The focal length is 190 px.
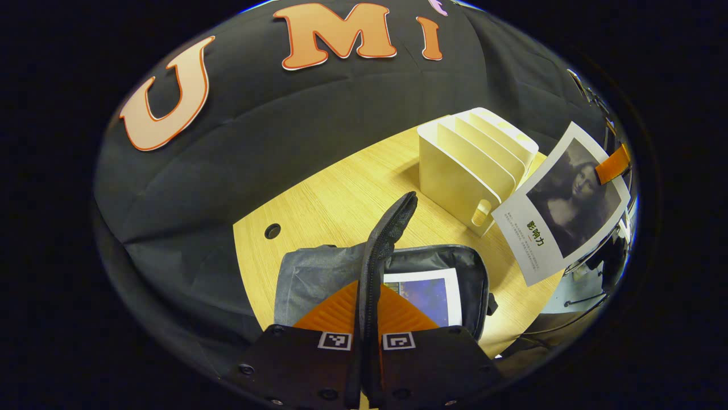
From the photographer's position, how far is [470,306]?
0.22 metres

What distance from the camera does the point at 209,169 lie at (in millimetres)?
352

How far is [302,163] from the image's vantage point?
0.54 meters

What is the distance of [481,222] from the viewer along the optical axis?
371mm

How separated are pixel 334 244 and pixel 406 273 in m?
0.19

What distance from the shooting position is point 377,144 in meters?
0.66

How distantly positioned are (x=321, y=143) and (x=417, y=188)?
331 millimetres

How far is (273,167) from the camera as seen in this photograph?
19.08 inches

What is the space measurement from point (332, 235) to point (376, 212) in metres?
0.13

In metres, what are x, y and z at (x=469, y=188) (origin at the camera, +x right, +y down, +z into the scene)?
(0.206, -0.043, 0.305)

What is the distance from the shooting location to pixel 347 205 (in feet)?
1.61

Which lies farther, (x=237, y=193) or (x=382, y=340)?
(x=237, y=193)

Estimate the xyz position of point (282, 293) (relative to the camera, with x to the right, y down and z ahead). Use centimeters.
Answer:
(-16.3, 19.7, 30.8)

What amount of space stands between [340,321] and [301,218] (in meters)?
0.44

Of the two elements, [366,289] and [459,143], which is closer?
[366,289]

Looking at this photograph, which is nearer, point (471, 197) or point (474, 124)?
point (471, 197)

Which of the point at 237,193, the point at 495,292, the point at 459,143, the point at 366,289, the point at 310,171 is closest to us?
the point at 366,289

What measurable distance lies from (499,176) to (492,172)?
0.02 meters

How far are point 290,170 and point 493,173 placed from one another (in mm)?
553

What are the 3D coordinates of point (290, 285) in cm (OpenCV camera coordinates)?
(-14.7, 17.9, 32.1)

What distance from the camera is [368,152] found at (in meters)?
0.64

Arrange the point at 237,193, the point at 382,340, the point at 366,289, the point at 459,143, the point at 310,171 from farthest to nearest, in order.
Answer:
the point at 310,171 → the point at 237,193 → the point at 459,143 → the point at 366,289 → the point at 382,340

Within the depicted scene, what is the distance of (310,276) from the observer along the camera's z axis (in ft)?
1.08
